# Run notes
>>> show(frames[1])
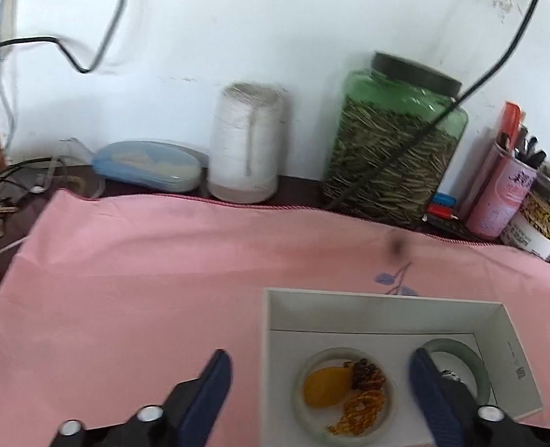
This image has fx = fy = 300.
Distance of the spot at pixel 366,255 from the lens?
246 mm
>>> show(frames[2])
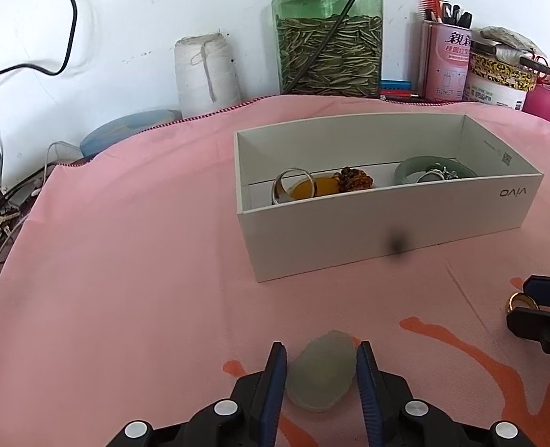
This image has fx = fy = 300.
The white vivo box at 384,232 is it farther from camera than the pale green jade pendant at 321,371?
yes
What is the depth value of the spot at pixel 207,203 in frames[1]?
254 mm
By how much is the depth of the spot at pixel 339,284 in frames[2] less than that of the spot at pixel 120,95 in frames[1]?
164 mm
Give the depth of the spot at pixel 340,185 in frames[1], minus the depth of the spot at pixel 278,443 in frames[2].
203 mm
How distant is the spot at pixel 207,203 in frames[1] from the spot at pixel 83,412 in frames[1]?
189 mm
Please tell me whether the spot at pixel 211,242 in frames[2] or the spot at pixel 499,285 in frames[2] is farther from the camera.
the spot at pixel 211,242 in frames[2]
